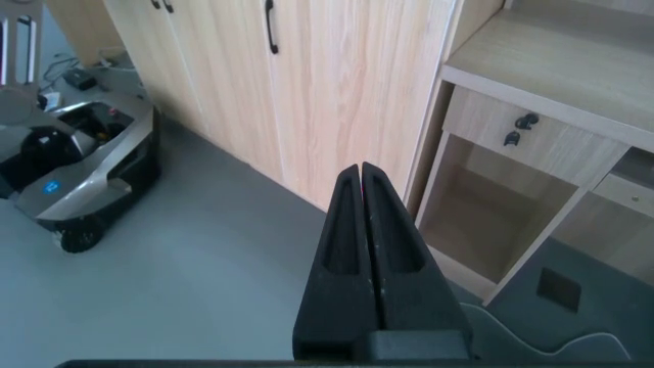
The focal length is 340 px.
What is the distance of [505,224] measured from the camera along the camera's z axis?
973mm

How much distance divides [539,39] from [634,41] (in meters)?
0.169

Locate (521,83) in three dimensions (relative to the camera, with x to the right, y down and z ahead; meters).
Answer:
(0.294, -0.161, 0.522)

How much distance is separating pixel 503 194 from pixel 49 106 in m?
1.714

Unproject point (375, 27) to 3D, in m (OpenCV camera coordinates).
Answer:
(0.075, -0.275, 0.578)

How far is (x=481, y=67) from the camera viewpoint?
549mm

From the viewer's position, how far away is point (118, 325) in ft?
2.808

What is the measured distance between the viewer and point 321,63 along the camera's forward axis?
69.2 centimetres

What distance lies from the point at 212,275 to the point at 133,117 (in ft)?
1.848

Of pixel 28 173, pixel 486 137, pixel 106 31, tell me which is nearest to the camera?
pixel 486 137

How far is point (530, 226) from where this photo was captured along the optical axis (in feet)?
2.746

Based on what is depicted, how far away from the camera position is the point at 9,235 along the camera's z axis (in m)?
1.030

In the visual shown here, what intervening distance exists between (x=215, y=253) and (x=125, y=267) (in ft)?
0.842

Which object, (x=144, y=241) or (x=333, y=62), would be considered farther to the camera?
(x=144, y=241)

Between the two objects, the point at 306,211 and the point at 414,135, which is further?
the point at 306,211

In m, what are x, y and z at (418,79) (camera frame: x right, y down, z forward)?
(0.152, -0.190, 0.592)

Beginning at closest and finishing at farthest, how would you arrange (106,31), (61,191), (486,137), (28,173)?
(486,137) < (61,191) < (28,173) < (106,31)

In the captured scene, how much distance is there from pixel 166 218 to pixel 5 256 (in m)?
0.465

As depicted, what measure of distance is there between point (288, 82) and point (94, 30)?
4.282 feet

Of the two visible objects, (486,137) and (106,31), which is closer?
(486,137)

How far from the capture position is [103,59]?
5.176 ft

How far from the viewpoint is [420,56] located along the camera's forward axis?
0.565 metres

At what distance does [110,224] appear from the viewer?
1045 millimetres
